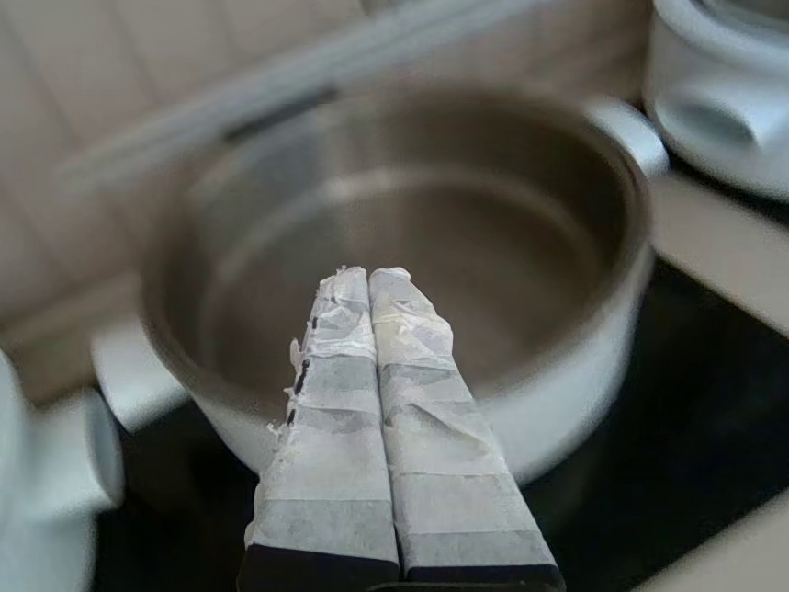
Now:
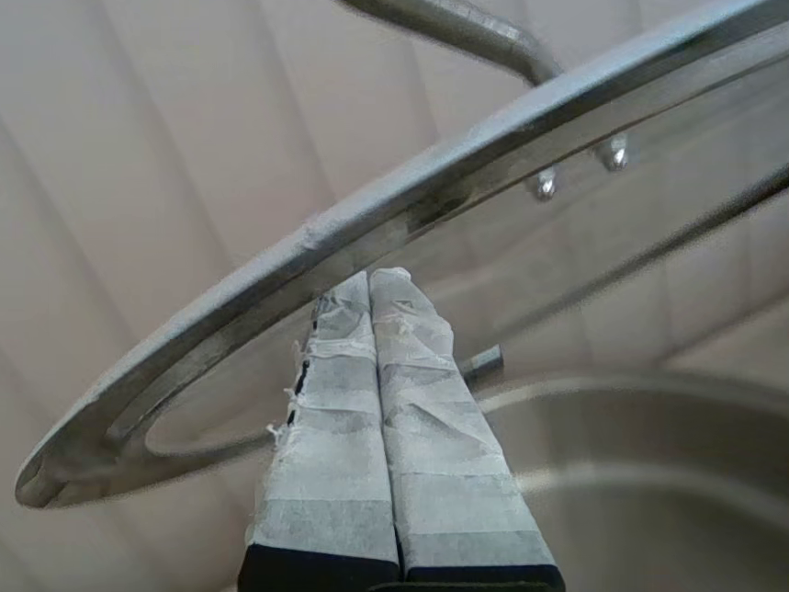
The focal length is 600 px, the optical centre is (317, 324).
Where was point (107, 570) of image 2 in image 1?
[7, 260]
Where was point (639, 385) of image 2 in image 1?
[429, 93]
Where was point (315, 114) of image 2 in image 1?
out of view
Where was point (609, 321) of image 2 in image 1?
[424, 61]
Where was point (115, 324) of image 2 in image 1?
out of view
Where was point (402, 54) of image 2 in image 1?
out of view
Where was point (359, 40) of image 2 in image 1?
out of view
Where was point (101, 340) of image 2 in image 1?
out of view
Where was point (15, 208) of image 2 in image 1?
out of view
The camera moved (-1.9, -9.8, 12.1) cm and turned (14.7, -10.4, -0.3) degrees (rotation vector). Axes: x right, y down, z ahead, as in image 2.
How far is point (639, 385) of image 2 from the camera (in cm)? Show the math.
Same point in image 1: (429, 93)
Lens distortion: small
With the camera's turn undone = (429, 93) rotated by (-14.7, 10.4, 0.3) degrees = (537, 251)
Parallax in y = 251 − 385 = -134 px
Pixels from centre = 251 − 324 = -73 px
Depth = (focal length × move down − pixels from centre × move ahead) / parallax = (600 × (-9.8) − (-73) × 12.1) / (-134) = (-5880 − (-883.3)) / (-134) = -4996.7 / (-134) = 37.3 cm
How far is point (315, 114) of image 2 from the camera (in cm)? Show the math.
Same point in image 1: out of view, so can't triangulate
Estimated depth ≈ 33.6 cm
